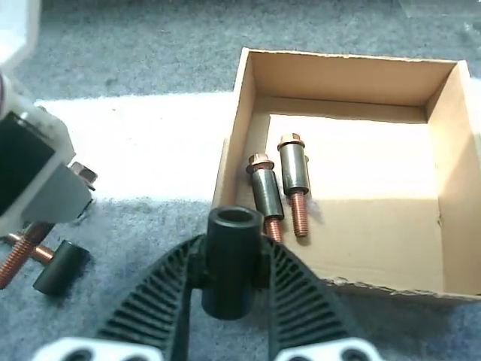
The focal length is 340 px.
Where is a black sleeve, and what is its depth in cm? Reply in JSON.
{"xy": [229, 283], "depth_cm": 11.3}
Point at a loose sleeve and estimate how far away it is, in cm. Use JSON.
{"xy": [61, 267], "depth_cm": 21.7}
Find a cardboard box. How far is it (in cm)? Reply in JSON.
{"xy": [240, 112], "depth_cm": 23.1}
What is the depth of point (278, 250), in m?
0.118
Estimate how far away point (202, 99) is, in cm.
28.8
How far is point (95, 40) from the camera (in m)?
0.324
